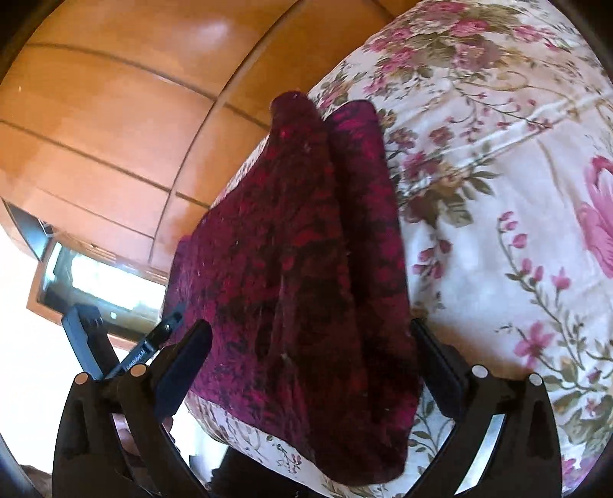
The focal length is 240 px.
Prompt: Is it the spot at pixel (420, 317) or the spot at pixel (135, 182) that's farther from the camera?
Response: spot at pixel (135, 182)

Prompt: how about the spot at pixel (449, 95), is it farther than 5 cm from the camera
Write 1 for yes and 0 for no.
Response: 1

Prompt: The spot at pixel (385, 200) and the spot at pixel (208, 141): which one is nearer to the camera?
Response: spot at pixel (385, 200)

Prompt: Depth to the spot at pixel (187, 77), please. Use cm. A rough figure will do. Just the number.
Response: 37

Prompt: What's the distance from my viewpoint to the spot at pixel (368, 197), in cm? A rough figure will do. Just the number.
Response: 14

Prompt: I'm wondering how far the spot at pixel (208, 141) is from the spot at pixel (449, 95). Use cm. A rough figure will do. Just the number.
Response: 58

